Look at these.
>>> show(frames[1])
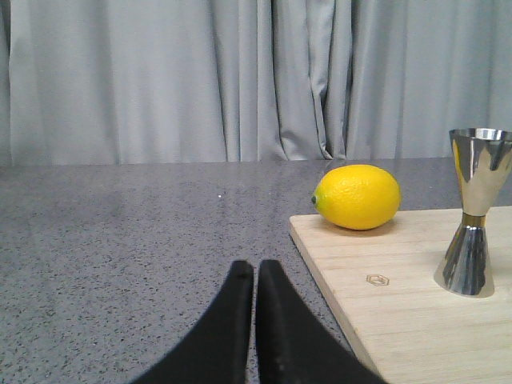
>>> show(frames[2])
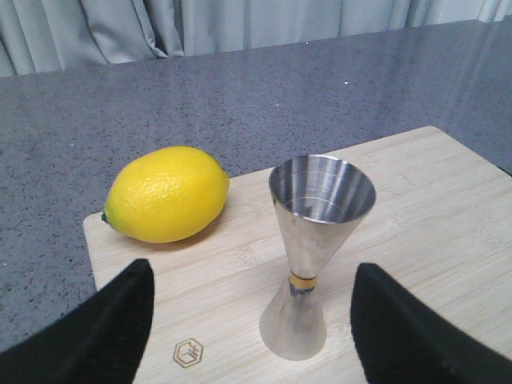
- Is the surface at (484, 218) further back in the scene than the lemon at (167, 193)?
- Yes.
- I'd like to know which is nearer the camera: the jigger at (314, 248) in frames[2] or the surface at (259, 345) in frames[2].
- The jigger at (314, 248) in frames[2].
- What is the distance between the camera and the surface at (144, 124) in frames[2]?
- About 45.7 cm.
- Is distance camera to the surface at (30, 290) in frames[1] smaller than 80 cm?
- Yes.
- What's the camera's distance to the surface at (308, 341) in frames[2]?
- About 23.0 cm.
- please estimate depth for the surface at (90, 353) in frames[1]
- About 25.7 cm.
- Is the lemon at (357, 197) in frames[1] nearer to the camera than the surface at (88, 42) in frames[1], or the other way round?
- The lemon at (357, 197) in frames[1].
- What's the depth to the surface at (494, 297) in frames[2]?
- About 27.5 cm.
